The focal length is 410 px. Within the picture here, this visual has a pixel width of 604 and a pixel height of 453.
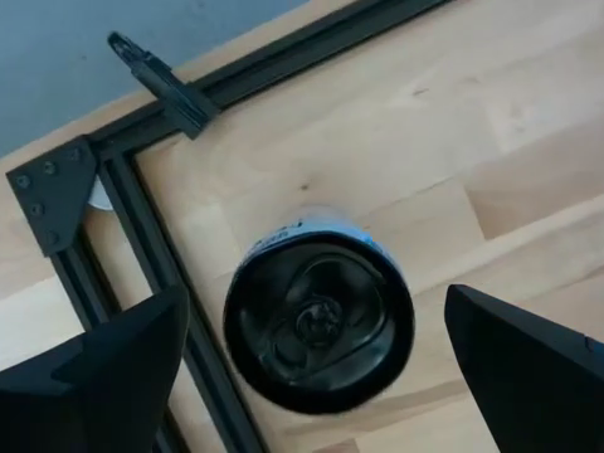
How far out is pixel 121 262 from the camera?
10.80 inches

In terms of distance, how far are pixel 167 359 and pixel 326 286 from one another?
0.048 m

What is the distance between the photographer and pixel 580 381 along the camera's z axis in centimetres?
6.6

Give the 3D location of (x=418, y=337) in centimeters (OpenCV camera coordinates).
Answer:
(7.8, 7.5, 27.8)

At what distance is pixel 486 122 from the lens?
263mm

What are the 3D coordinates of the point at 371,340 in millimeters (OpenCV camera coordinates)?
(20, 33, 119)

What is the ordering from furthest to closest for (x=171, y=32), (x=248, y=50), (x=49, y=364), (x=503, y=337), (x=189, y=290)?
(x=171, y=32) → (x=189, y=290) → (x=248, y=50) → (x=503, y=337) → (x=49, y=364)

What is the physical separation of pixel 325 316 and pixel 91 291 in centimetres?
21.1

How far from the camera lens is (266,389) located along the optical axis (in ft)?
0.391

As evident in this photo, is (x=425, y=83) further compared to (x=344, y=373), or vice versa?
(x=425, y=83)

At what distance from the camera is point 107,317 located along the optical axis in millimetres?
267

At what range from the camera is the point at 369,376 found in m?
0.118

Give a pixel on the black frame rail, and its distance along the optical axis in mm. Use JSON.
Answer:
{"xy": [141, 215], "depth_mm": 262}

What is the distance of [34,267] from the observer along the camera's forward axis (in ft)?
0.912

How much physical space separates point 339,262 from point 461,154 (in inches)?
7.20

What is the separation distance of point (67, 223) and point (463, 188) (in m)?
0.256

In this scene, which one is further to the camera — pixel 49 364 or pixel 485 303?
pixel 485 303

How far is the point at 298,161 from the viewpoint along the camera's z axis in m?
0.268
